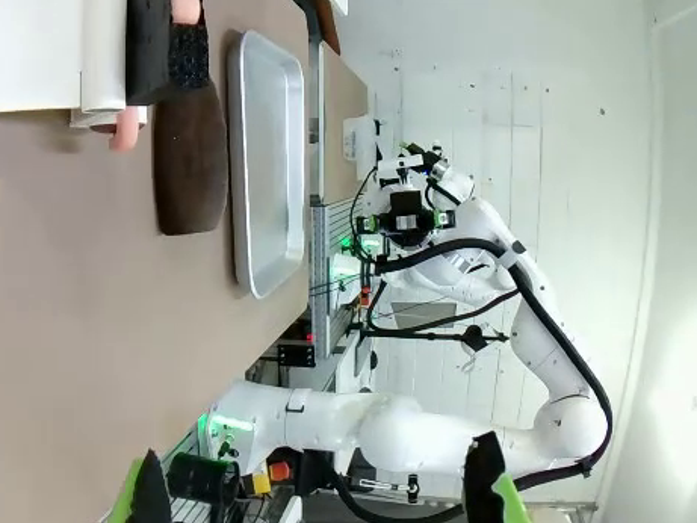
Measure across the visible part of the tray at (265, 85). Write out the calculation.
Actual span ≈ 36.8 cm
Edge pixels: (266, 38), (266, 295)
Apparent span = 295 - 38 = 257 px
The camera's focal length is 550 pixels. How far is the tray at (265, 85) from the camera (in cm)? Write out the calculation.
Distance from the camera = focal length * actual span / apparent span = 550 * 36.8 / 257 = 78.8 cm
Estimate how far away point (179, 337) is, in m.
0.581
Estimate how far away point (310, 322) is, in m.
2.201
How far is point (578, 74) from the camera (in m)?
3.032
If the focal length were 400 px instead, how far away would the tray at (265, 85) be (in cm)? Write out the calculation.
Distance from the camera = focal length * actual span / apparent span = 400 * 36.8 / 257 = 57.3 cm
